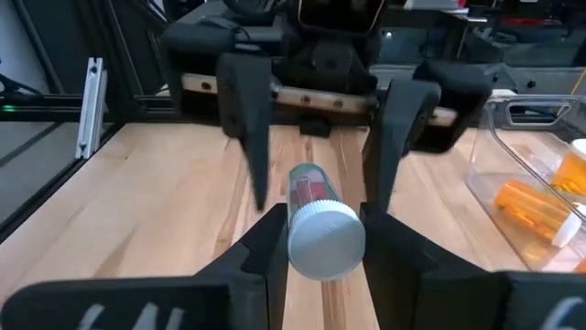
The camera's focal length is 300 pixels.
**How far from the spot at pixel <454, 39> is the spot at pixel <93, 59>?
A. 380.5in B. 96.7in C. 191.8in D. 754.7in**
B

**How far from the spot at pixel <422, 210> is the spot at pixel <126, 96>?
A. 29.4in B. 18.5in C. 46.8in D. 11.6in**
B

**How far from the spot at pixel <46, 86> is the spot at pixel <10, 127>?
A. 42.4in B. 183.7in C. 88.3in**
C

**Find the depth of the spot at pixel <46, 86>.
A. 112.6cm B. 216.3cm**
B

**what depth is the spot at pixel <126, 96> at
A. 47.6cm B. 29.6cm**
A

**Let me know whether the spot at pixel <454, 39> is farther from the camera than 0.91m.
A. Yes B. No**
A

